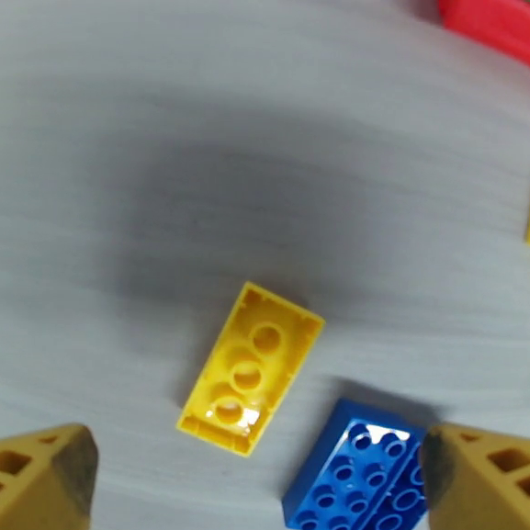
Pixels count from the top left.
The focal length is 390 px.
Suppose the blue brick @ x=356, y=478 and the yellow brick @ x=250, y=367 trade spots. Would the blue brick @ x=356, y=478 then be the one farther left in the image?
Yes
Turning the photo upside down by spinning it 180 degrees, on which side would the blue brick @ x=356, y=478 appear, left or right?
Left
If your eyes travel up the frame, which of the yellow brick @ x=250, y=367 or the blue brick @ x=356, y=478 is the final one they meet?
The yellow brick
